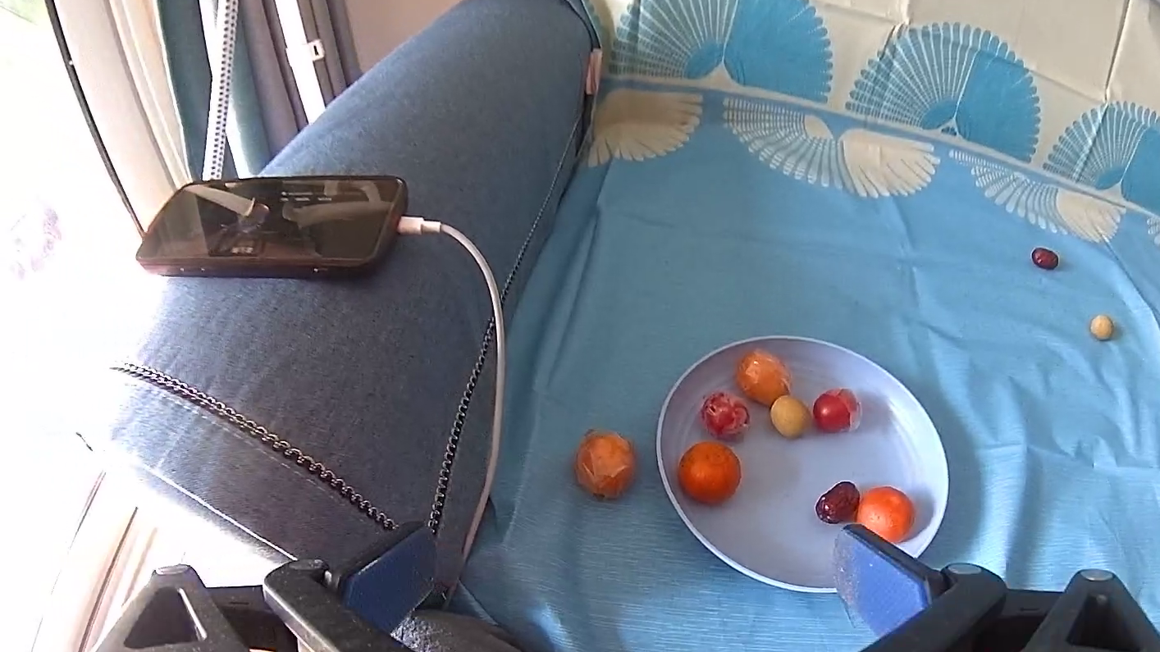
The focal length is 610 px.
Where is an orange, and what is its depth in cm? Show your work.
Location: (605, 462)
Edge pixels: (594, 495), (615, 433)
Apparent span = √((615 - 594)² + (495 - 433)²) = 65 px
True span ≈ 4.0 cm
Distance = focal length × true span / apparent span = 610 × 4.0 / 65 = 37.5 cm
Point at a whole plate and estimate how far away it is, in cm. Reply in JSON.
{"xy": [902, 432], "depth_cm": 40.4}
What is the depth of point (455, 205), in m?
0.362
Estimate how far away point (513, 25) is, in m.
0.531
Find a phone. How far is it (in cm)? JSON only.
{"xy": [275, 227], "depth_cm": 28.0}
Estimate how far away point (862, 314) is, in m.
0.500
